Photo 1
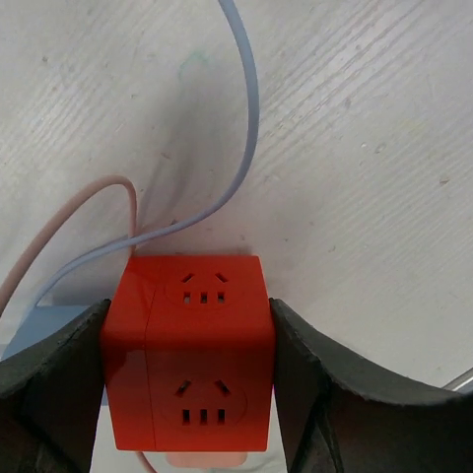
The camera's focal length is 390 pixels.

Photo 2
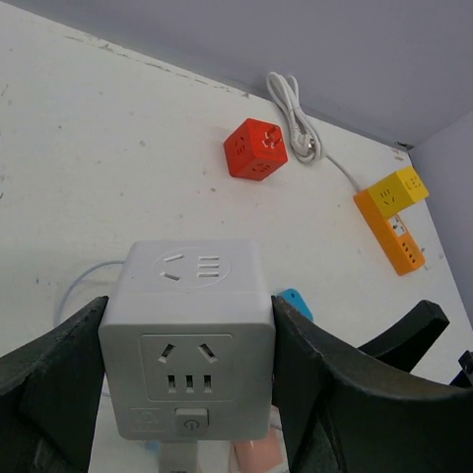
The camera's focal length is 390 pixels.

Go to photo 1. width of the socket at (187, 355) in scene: 5 cm.
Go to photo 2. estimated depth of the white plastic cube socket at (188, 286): 13 cm.
